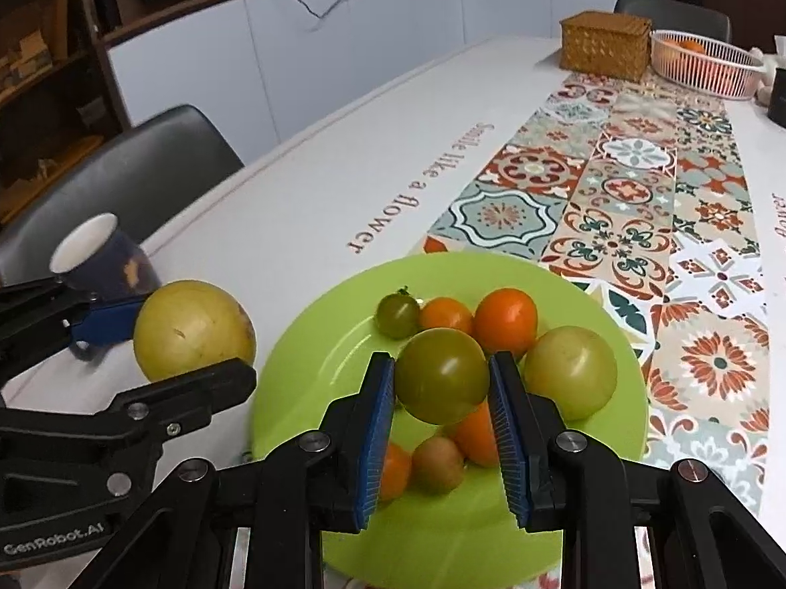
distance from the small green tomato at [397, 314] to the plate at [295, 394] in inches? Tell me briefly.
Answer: Roughly 3.1 inches.
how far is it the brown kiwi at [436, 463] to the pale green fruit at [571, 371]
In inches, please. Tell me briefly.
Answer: Around 3.0 inches, point to point.
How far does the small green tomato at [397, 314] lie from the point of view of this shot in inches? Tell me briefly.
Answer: 9.8 inches.
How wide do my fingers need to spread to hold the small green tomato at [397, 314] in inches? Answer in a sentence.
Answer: I'd put it at 1.1 inches.
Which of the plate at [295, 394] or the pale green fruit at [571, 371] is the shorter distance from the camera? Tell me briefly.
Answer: The pale green fruit.
